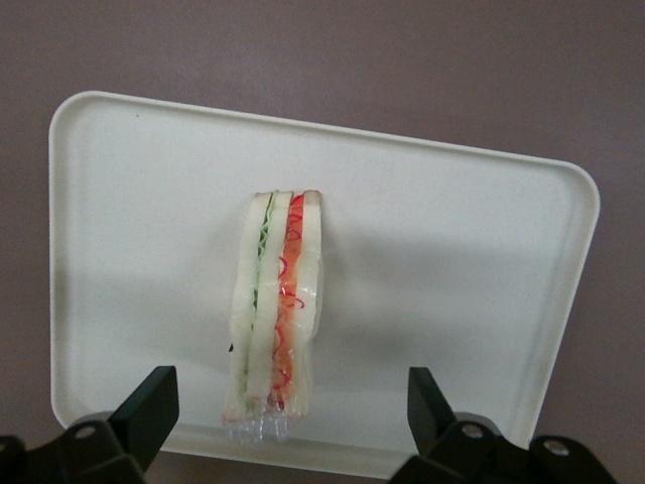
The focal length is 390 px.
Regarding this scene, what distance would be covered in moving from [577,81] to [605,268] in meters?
0.135

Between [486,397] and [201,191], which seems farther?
[486,397]

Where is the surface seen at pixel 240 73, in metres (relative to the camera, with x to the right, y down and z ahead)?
(-0.057, -0.117, 0.262)

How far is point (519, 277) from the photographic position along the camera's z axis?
28.8 centimetres

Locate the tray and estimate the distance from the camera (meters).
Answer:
(484, 232), 0.282 meters

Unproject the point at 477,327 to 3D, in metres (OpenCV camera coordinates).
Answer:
(0.116, 0.061, 0.297)

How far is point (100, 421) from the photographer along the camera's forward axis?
0.108 metres

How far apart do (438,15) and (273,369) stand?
243 millimetres

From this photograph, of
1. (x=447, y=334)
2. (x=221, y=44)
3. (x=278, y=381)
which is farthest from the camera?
(x=447, y=334)

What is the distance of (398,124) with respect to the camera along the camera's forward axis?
0.267 meters

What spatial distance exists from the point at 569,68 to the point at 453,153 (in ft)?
0.304

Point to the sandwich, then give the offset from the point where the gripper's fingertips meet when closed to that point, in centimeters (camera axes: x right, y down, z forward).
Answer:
(278,313), offset (-1.4, -1.6, 5.3)

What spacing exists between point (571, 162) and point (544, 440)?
23.4 cm

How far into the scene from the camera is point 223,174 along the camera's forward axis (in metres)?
0.275

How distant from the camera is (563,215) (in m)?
0.278

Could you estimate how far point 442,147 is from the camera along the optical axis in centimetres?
26.8

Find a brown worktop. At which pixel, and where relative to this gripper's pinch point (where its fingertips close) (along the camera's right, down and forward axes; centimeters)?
(403, 61), offset (6.4, -17.6, 9.5)

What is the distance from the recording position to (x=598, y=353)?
0.301 m

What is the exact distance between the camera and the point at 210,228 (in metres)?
0.283

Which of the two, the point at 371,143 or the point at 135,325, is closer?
the point at 371,143
